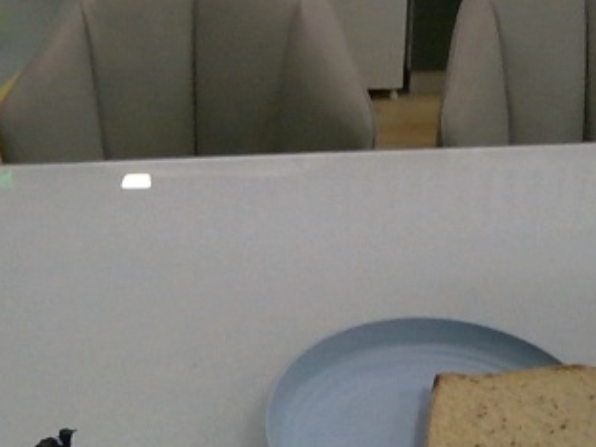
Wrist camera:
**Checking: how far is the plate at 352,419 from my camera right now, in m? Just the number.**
0.466

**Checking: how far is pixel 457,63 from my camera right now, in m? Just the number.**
0.969

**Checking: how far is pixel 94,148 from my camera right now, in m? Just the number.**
1.029

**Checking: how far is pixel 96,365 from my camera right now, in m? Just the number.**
0.524

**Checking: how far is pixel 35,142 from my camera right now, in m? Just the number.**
0.970

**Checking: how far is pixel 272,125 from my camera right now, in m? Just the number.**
1.004

